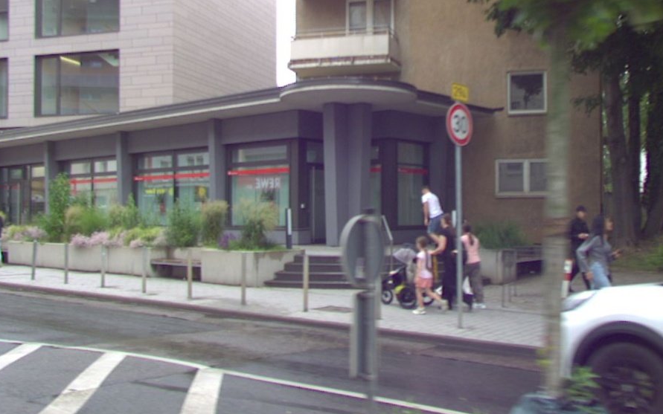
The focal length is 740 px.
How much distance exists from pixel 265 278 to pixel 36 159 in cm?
1858

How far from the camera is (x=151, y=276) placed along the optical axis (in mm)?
18787

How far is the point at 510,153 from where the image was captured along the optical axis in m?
23.3

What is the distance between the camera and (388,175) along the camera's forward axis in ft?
71.0

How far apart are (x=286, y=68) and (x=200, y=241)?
7.65 m

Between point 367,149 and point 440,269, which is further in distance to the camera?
point 367,149

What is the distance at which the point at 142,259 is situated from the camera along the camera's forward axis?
18.9 metres

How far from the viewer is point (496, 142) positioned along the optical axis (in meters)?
23.4

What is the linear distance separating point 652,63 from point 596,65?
4.17 meters

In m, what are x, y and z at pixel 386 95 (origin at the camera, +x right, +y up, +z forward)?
(1.41, 2.77, 18.83)

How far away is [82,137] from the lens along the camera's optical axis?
91.6 ft

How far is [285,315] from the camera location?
474 inches

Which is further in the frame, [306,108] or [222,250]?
[306,108]

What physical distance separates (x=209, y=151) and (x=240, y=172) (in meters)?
1.17

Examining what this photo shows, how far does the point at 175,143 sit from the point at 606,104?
13.7 meters

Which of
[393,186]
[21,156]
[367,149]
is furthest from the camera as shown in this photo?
[21,156]

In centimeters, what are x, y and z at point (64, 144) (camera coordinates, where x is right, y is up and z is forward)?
(-1052, 240, 2958)

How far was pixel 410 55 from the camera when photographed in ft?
79.9

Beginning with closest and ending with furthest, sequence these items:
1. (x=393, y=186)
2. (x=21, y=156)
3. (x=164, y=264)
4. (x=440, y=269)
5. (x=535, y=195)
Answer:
(x=440, y=269)
(x=164, y=264)
(x=393, y=186)
(x=535, y=195)
(x=21, y=156)

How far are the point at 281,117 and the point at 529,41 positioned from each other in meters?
8.23

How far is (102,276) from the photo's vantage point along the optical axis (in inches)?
782

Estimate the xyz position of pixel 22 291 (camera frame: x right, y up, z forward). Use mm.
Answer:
(-6934, -1846, 16930)

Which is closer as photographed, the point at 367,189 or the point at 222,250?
the point at 222,250
